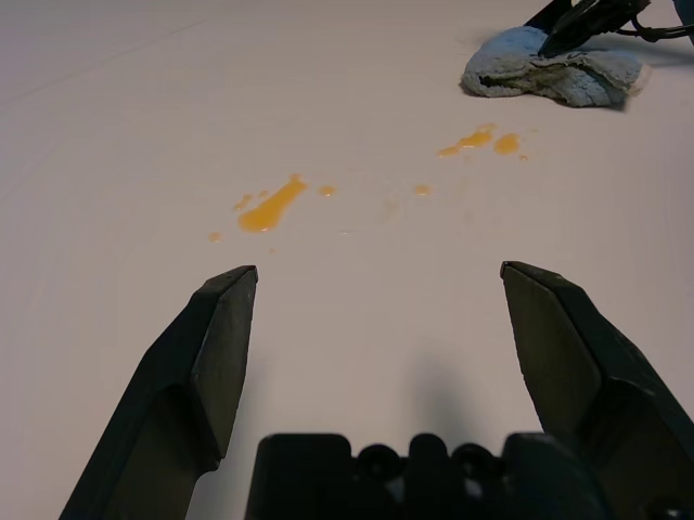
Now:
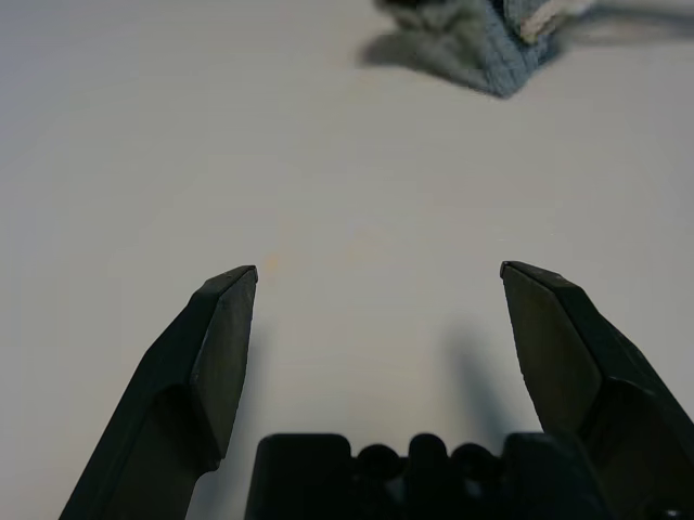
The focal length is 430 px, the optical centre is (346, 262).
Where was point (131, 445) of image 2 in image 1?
on the gripper
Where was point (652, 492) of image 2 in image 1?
on the gripper
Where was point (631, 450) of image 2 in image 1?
on the gripper
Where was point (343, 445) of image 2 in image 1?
on the gripper
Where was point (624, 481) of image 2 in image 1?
on the gripper
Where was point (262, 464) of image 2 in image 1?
on the gripper
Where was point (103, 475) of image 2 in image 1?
on the gripper
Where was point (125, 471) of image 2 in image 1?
on the gripper
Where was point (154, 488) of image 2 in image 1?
on the gripper
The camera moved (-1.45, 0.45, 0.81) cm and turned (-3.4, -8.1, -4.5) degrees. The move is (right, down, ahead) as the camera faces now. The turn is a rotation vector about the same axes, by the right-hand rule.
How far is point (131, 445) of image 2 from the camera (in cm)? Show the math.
In image 1: it moves with the camera, so can't triangulate
Estimated depth ≈ 6.5 cm
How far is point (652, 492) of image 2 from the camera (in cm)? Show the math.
In image 1: it moves with the camera, so can't triangulate
Estimated depth ≈ 7.0 cm
